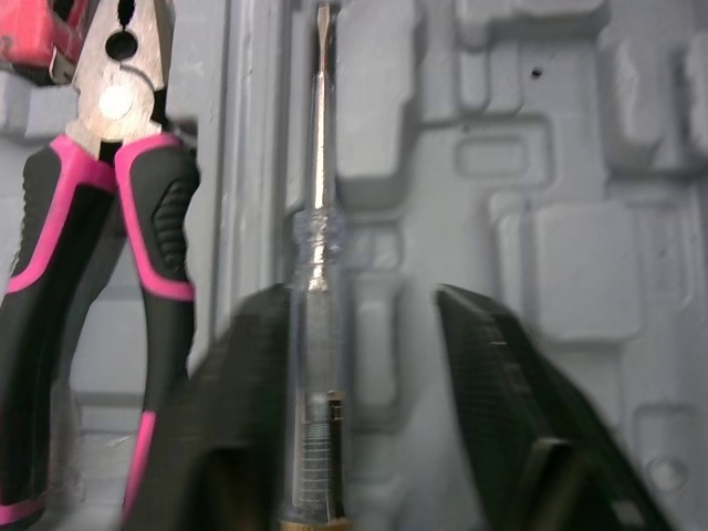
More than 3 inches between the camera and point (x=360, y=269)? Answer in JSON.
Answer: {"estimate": true}
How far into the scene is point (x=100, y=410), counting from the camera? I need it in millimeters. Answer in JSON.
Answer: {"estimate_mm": 123}
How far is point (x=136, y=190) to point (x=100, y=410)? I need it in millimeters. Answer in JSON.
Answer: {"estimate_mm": 65}
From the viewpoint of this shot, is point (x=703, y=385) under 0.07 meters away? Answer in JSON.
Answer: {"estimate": false}
